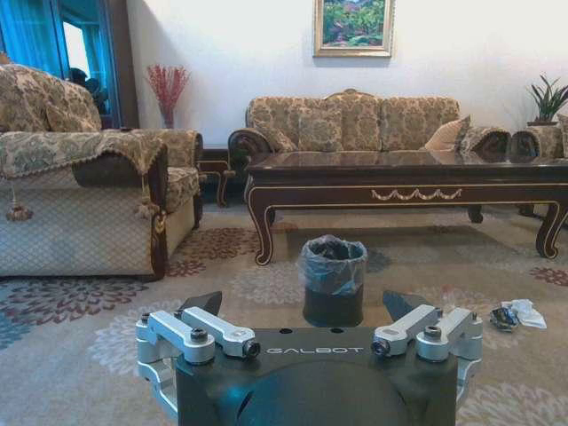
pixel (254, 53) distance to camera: 350.7 centimetres.
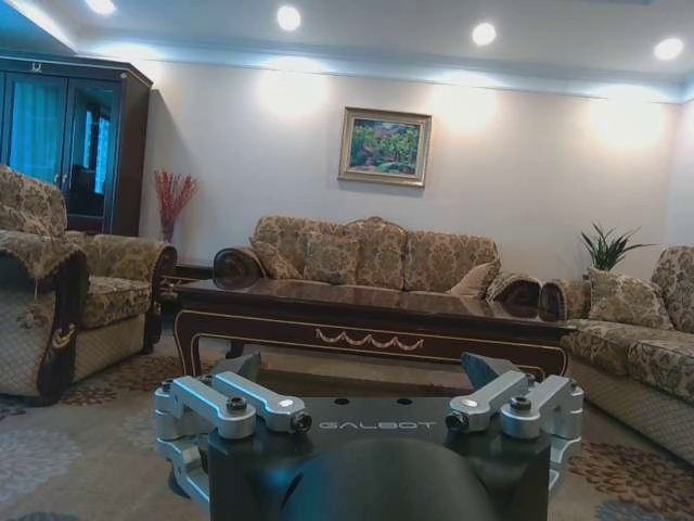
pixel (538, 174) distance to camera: 385.0 centimetres.
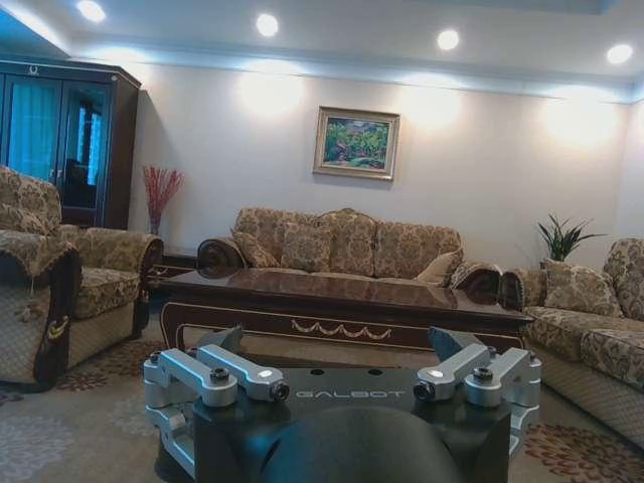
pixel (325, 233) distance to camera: 354.4 centimetres.
